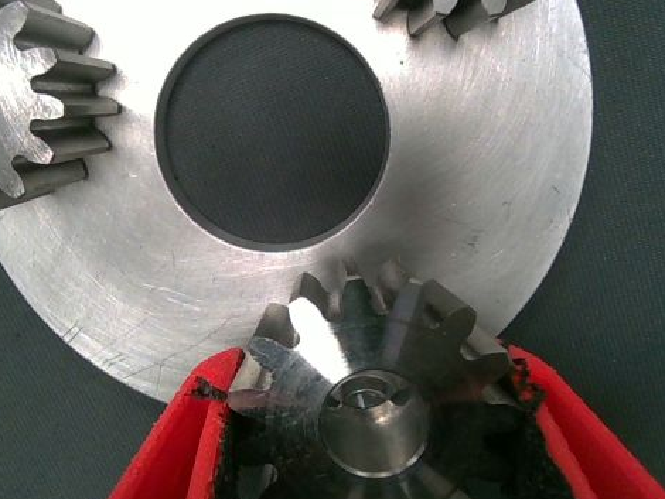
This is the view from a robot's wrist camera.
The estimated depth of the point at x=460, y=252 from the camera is 4.9 inches.
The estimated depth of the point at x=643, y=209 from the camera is 5.1 inches.
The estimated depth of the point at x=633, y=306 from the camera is 5.3 inches.
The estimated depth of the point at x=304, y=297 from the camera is 3.2 inches.
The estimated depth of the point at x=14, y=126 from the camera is 3.5 inches.
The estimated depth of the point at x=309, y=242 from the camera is 5.0 inches.
